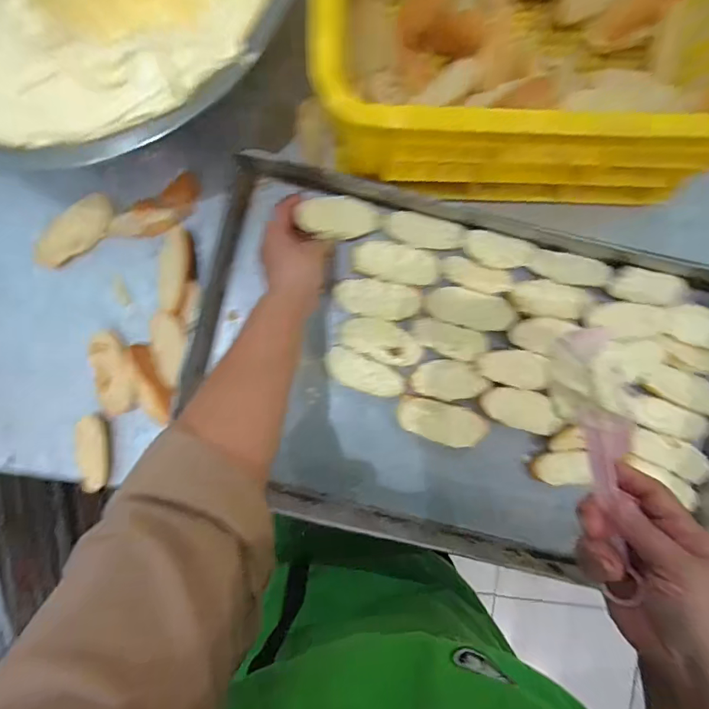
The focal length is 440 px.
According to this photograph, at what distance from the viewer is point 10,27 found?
328 mm

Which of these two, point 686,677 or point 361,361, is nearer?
point 686,677

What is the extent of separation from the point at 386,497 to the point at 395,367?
15.6 centimetres

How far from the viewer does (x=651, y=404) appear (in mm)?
519

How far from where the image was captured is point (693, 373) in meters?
0.515

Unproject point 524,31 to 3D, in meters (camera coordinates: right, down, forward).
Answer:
(0.192, -0.364, 0.500)

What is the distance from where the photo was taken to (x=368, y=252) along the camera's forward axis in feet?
1.658

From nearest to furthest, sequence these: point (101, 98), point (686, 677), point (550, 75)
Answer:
point (686, 677) → point (101, 98) → point (550, 75)

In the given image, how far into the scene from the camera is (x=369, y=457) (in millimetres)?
534

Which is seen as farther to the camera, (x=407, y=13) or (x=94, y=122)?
(x=407, y=13)

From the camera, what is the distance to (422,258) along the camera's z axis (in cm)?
50.9

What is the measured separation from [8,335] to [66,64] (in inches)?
13.33

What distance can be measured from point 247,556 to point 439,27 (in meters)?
0.557

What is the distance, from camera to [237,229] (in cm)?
50.8

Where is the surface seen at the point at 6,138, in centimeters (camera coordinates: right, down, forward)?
(-28.2, -17.5, 35.9)

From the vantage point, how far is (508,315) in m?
0.510

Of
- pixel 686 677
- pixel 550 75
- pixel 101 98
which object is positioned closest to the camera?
pixel 686 677

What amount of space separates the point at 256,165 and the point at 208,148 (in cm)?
10.7

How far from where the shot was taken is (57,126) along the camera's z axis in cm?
36.1

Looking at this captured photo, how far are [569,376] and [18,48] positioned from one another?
18.86 inches

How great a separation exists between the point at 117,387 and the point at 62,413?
0.087 meters

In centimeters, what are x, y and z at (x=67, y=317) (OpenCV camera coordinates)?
(-34.5, -4.4, 53.5)
